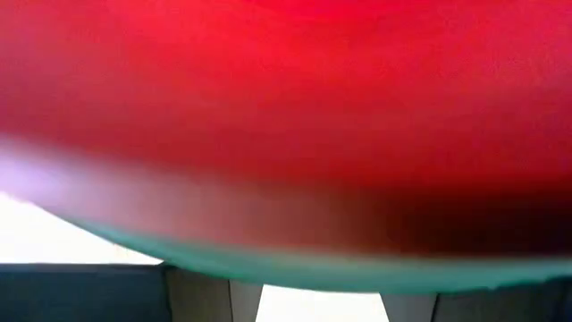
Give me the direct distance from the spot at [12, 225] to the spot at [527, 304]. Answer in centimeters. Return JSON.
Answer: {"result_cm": 22.6}
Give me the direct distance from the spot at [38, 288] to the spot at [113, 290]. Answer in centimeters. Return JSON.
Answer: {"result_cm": 1.0}
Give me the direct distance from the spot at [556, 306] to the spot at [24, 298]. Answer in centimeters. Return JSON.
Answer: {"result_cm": 6.6}
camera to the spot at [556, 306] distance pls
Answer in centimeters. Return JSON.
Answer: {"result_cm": 3.6}
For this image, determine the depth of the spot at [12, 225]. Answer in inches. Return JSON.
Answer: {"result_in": 6.4}
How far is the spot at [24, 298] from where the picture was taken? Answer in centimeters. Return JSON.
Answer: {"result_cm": 3.6}
